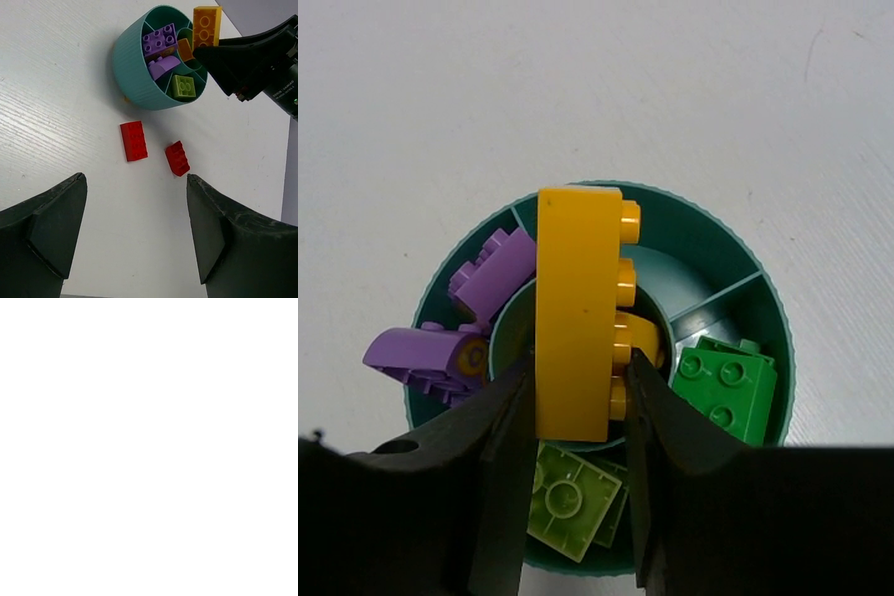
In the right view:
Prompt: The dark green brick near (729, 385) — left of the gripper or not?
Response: no

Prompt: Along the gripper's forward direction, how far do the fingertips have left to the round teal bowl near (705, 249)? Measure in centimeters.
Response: 7 centimeters

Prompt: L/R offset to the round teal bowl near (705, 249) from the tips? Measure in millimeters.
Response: 50 millimeters right

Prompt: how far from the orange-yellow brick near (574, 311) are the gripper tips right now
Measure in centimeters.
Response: 4 centimeters

